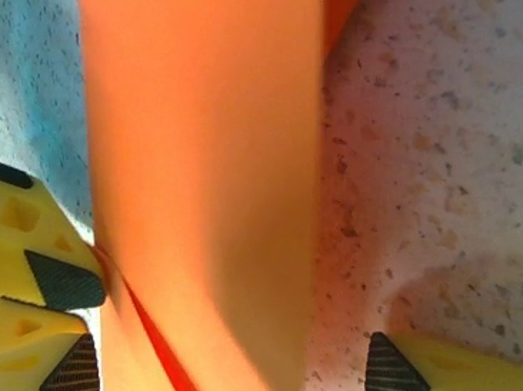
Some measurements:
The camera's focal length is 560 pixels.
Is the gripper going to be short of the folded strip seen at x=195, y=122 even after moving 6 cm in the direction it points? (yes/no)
no

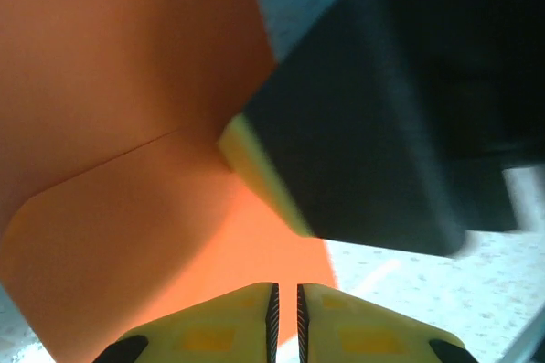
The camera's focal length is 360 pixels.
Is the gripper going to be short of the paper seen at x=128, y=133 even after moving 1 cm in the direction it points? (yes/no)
yes

